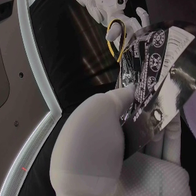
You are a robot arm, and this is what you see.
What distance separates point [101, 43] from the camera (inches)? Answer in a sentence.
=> The estimated depth of point [101, 43] from the camera is 43.3 inches.
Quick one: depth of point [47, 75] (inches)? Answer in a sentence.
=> Point [47, 75] sits 54.5 inches from the camera.
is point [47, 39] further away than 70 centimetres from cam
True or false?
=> true
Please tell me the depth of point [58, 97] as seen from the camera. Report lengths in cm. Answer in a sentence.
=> Point [58, 97] has a depth from the camera of 155.7 centimetres.
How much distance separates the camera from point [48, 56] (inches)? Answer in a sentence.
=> Measured from the camera, point [48, 56] is 50.3 inches away.
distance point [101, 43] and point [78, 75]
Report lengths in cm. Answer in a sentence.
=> Going straight from point [101, 43] to point [78, 75] covers 52.5 centimetres.
